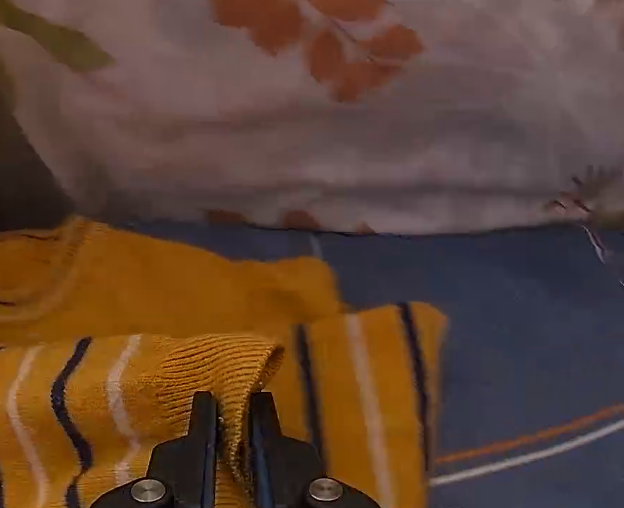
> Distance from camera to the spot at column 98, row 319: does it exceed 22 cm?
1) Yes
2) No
2
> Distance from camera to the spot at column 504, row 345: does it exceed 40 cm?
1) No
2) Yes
1
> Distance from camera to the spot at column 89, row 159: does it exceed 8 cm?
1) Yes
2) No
1
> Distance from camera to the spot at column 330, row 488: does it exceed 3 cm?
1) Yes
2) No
1
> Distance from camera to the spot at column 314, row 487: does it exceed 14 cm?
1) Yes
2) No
2
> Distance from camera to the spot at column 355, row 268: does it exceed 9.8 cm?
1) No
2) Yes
2
